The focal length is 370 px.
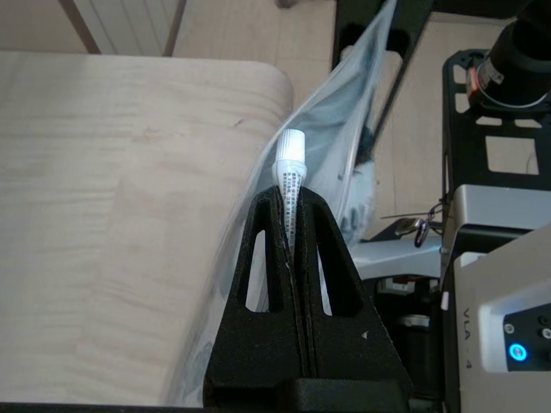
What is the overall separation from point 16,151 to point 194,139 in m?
0.151

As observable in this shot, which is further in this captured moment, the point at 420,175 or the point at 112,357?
the point at 420,175

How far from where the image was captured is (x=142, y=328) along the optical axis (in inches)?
9.69

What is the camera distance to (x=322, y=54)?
1351 mm

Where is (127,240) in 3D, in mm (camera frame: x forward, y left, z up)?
(271, 110, -25)

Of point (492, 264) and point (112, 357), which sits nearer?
point (112, 357)

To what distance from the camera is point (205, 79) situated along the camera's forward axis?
1.087ft

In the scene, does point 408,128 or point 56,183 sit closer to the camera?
point 56,183

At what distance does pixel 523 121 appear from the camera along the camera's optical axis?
507 mm

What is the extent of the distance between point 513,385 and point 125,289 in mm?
312

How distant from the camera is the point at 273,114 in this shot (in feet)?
1.055

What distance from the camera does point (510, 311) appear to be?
13.95 inches

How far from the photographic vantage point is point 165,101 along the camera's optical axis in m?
0.322

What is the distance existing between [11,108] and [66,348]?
220 mm

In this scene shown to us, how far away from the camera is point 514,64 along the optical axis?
451mm

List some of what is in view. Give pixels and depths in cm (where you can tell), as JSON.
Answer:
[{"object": "wooden seat", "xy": [59, 201], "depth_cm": 28.3}, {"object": "translucent printed bag", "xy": [341, 126]}]

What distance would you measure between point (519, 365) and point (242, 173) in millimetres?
365

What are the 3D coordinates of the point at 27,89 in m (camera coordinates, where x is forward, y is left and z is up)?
(0.325, 0.226, 0.107)
